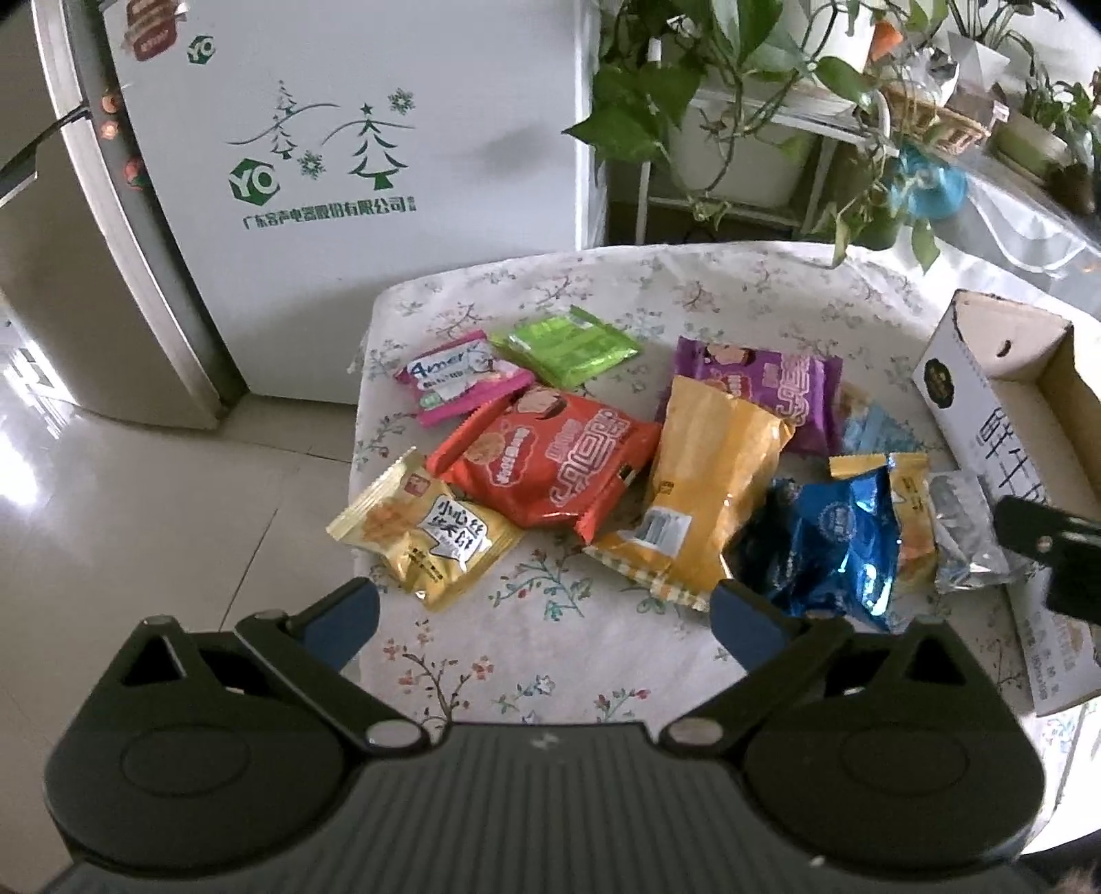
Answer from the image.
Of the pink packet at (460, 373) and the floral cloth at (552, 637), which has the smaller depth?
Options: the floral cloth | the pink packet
the floral cloth
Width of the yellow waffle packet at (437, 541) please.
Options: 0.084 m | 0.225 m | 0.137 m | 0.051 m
0.051 m
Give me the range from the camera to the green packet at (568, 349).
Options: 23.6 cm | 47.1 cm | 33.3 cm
33.3 cm
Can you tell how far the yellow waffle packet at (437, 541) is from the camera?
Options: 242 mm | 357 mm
242 mm
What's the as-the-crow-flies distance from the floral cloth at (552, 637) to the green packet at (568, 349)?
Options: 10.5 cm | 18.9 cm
18.9 cm
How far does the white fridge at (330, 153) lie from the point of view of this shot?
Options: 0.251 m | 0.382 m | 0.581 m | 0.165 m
0.382 m
